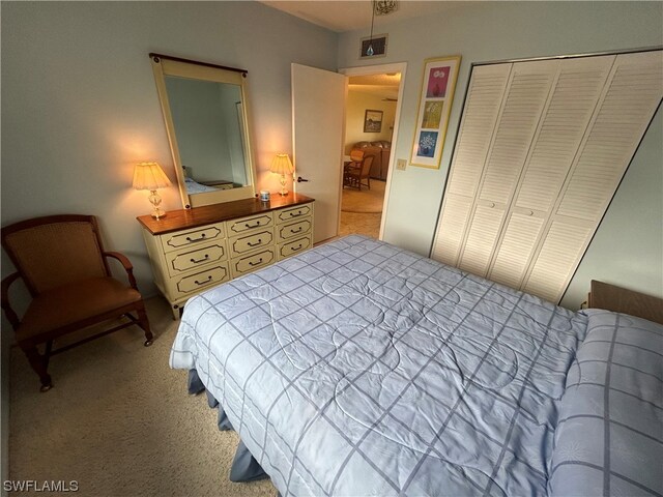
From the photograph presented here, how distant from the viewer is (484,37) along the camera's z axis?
2.04 meters

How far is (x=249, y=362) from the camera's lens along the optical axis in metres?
1.02

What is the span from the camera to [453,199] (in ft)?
8.21

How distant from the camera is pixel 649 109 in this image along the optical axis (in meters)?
1.59

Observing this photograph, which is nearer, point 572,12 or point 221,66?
point 572,12

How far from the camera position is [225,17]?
2100mm

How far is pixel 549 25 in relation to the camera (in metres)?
1.79

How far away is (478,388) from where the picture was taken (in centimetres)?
96

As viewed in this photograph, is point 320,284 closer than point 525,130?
Yes

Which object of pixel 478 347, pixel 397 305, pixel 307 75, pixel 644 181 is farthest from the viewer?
pixel 307 75

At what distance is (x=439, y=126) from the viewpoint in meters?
2.41

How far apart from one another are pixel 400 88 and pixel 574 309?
2481 millimetres

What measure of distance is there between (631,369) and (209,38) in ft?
10.2

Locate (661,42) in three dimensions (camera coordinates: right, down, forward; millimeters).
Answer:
(1904, -1187, 1507)

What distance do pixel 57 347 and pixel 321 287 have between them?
6.25ft

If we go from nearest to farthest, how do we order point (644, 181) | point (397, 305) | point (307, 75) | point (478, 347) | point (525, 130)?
point (478, 347), point (397, 305), point (644, 181), point (525, 130), point (307, 75)

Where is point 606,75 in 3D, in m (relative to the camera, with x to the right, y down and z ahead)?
(1.77, -1.12, 1.68)

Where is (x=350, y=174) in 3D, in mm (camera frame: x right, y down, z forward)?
(454, -1753, 6180)

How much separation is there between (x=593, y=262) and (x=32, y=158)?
12.7 ft

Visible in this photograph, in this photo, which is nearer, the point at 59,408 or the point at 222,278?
the point at 59,408

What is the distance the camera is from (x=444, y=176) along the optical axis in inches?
98.4

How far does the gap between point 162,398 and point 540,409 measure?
184 centimetres

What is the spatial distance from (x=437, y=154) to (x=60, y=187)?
295 centimetres
